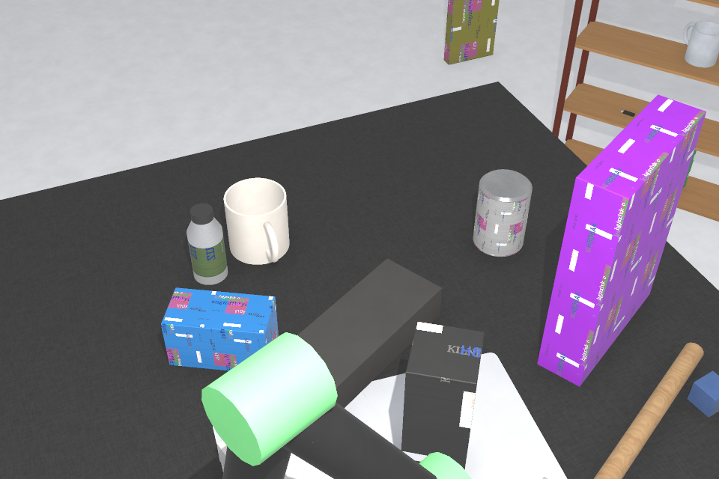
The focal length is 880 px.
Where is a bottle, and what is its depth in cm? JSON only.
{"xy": [207, 245], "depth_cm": 118.4}
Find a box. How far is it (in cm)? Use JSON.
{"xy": [371, 325], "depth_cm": 109.9}
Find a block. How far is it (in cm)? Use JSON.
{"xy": [705, 394], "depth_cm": 105.0}
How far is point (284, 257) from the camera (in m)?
1.275
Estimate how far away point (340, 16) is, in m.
3.295
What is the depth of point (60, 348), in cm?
114.2
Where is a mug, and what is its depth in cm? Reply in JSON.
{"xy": [258, 230], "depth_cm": 122.1}
